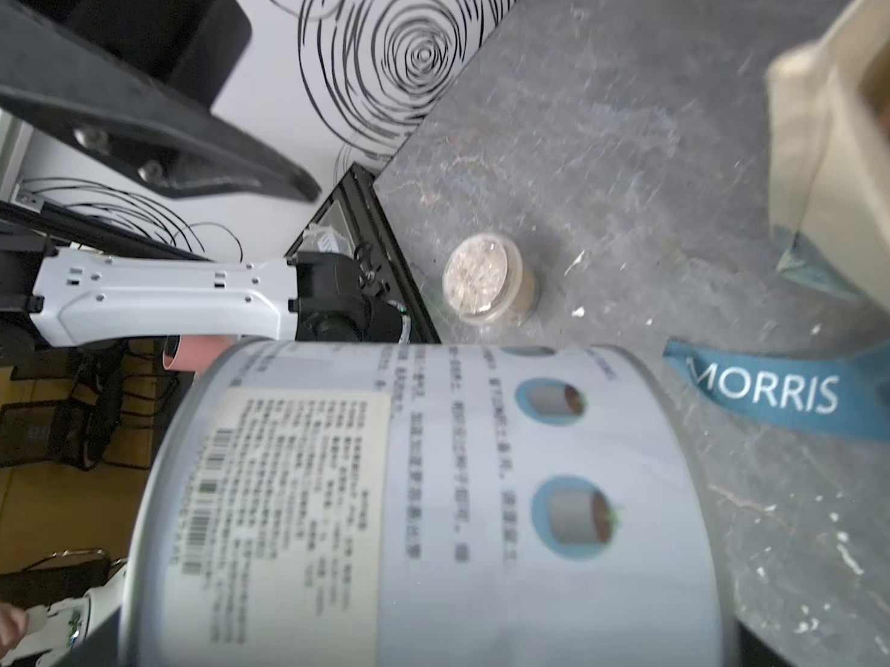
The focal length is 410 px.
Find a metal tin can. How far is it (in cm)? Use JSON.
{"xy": [415, 506], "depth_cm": 5.9}
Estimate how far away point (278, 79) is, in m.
0.557
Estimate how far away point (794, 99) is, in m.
0.109
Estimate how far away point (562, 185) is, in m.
0.401
